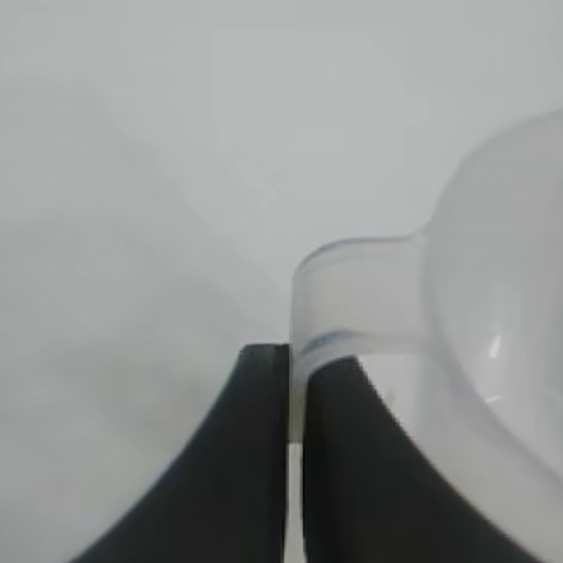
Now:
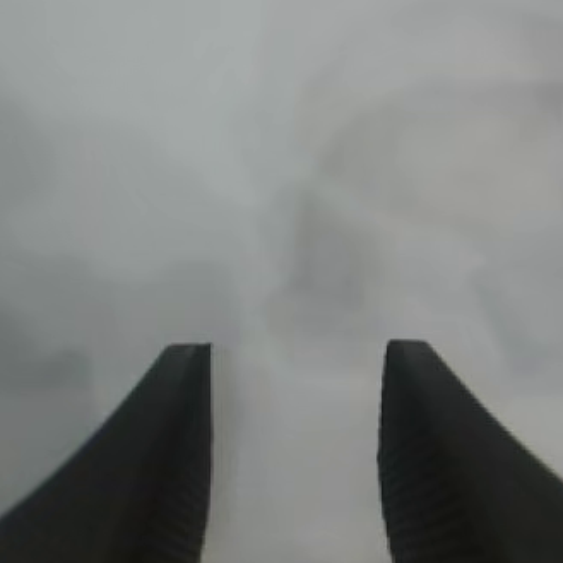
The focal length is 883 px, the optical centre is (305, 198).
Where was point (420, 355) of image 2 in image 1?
on the gripper
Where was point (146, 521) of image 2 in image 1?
on the gripper
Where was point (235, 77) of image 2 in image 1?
out of view
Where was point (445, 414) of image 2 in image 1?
on the gripper
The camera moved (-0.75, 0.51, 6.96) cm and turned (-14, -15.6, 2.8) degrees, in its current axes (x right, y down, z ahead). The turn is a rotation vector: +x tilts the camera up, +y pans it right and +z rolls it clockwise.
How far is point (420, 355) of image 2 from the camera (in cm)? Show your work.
Same point in image 1: it moves with the camera, so can't triangulate
Depth ≈ 11.4 cm
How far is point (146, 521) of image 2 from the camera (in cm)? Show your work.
Same point in image 1: it moves with the camera, so can't triangulate
Depth ≈ 7.8 cm
